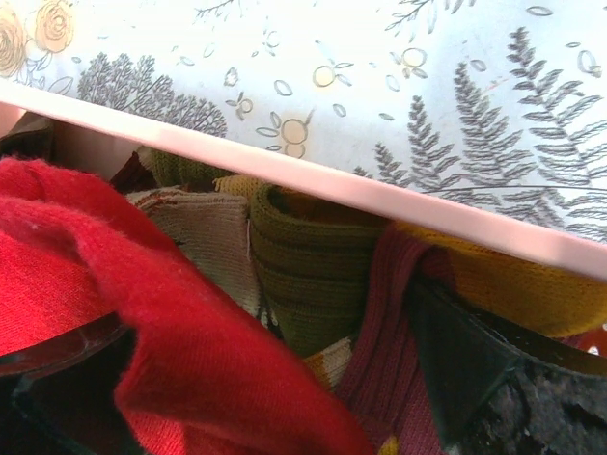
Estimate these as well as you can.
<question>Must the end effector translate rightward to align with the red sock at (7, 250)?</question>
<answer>No</answer>
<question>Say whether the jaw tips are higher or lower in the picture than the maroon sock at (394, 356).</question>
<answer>Higher</answer>
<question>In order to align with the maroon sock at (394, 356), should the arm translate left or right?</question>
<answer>Right</answer>
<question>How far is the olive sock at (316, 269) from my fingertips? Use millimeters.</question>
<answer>Roughly 12 millimeters</answer>
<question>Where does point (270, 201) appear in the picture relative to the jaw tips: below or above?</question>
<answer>Above</answer>
